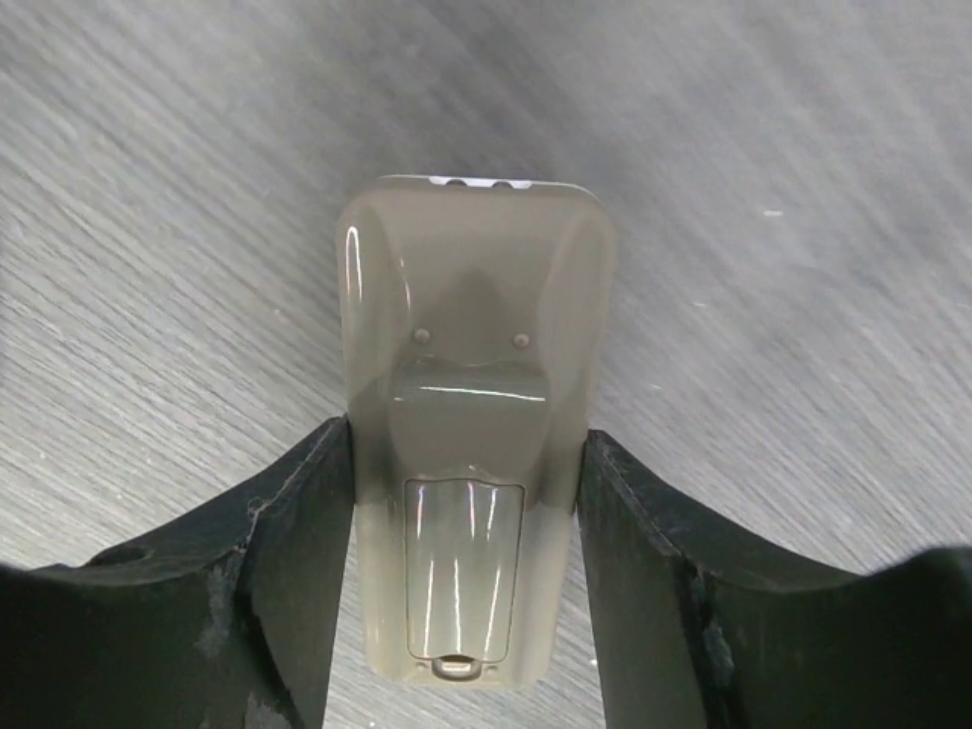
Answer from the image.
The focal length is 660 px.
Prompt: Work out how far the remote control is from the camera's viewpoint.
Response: 125mm

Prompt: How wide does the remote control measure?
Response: 48mm

